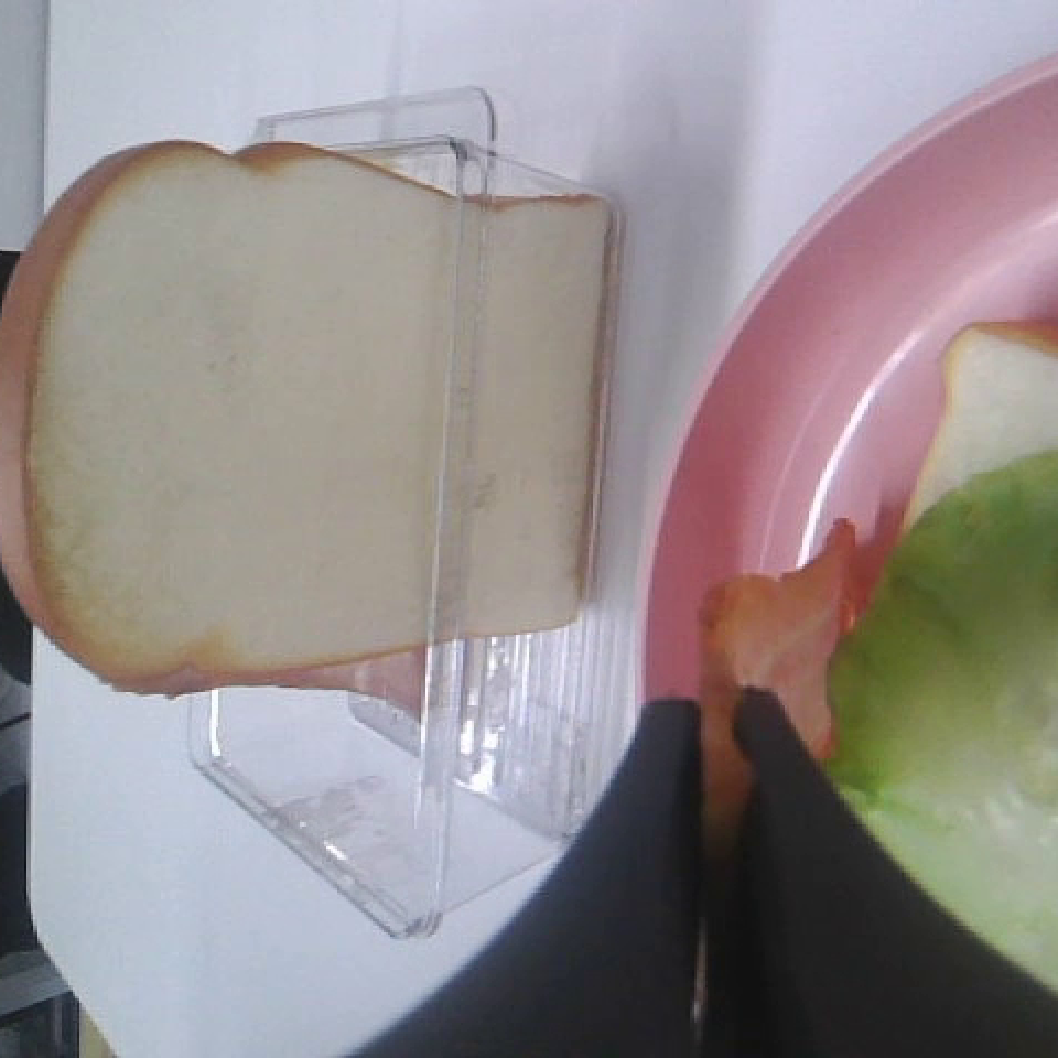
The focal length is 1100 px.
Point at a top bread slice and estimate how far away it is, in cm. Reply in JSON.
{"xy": [228, 329], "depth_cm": 19.4}
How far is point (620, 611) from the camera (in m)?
0.275
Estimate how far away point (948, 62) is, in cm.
20.5
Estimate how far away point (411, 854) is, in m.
0.286
